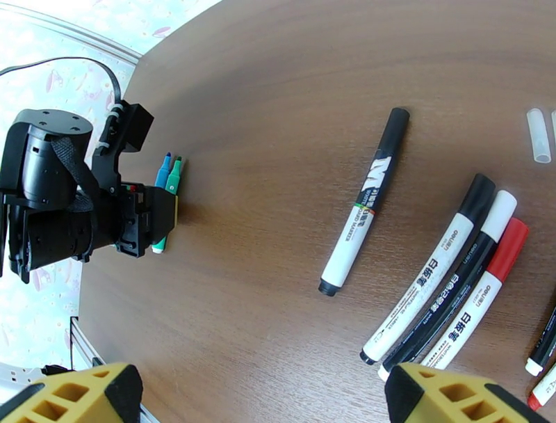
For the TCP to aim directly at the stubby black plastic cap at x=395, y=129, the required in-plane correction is 8.6 centimeters to the right and 6.6 centimeters up.
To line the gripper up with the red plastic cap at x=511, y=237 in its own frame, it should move 14.1 centimeters to the right and 2.5 centimeters up.
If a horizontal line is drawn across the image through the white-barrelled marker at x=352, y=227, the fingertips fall below it.
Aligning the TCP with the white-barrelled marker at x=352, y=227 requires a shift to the right.
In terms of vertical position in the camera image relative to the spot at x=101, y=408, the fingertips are further up.
